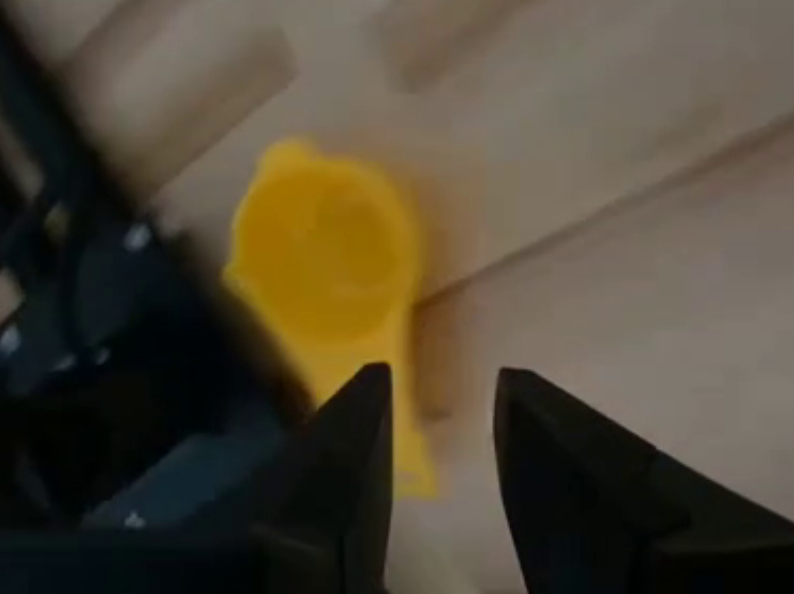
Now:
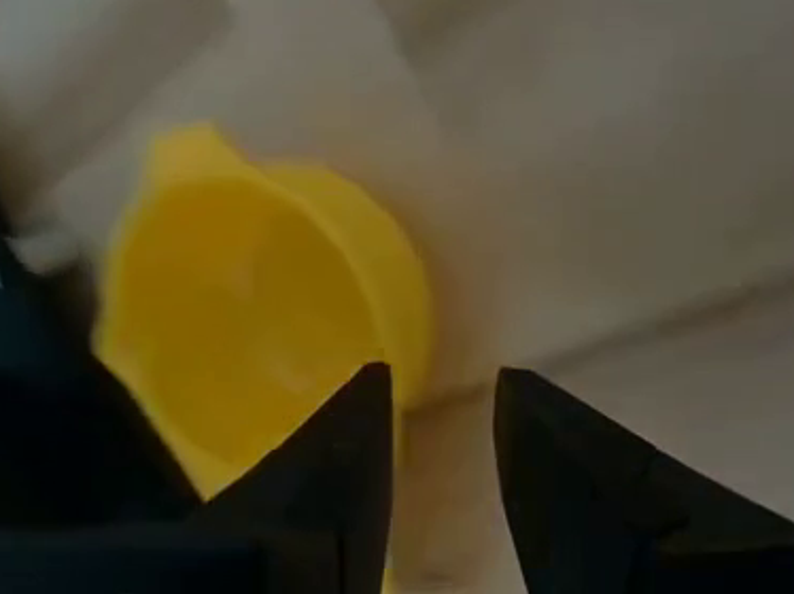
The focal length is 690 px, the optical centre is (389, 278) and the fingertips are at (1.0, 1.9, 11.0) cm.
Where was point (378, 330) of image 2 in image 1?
[400, 257]
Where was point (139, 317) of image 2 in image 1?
[252, 255]
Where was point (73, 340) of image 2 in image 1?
[194, 280]
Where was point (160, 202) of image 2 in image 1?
[266, 188]
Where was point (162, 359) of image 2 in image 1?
[268, 279]
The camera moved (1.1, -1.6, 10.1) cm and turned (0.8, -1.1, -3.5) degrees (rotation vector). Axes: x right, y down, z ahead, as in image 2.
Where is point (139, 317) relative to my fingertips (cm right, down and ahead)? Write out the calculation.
Same point in image 1: (252, 255)
Lens distortion: small
Corrected for the turn = (252, 255) rotated by (-0.8, 1.1, 3.5) degrees = (267, 257)
Parallax in x = 267 - 139 = 128 px
Pixels from centre = 267 - 389 = -122 px
Depth = (focal length * move right - pixels from centre * move ahead) / parallax = (690 * 1.1 - (-122) * 10.1) / 128 = (759 - (-1232.2)) / 128 = 1991.2 / 128 = 15.6 cm
Right of the camera = (x - centre x) * depth / focal length = (139 - 389) * 15.6 / 690 = -5.7 cm
Down from the camera = (y - centre y) * depth / focal length = (317 - 278) * 15.6 / 690 = 0.9 cm
Offset = (right, down, depth) - fingertips = (-5.7, 0.9, 15.6) - (1.0, 1.9, 11.0) = (-6.7, -1.0, 4.6) cm
Is that point where the fingertips would close? no
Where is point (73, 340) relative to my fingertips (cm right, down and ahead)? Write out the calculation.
Same point in image 1: (194, 280)
Lens distortion: small
Corrected for the turn = (194, 280) rotated by (-0.8, 1.1, 3.5) degrees = (208, 278)
Parallax in x = 208 - 73 = 135 px
Pixels from centre = 208 - 389 = -181 px
Depth = (focal length * move right - pixels from centre * move ahead) / parallax = (690 * 1.1 - (-181) * 10.1) / 135 = (759 - (-1828.1)) / 135 = 2587.1 / 135 = 19.2 cm
Right of the camera = (x - centre x) * depth / focal length = (73 - 389) * 19.2 / 690 = -8.8 cm
Down from the camera = (y - centre y) * depth / focal length = (340 - 278) * 19.2 / 690 = 1.7 cm
Offset = (right, down, depth) - fingertips = (-8.8, 1.7, 19.2) - (1.0, 1.9, 11.0) = (-9.8, -0.2, 8.2) cm
Is that point where the fingertips would close? no
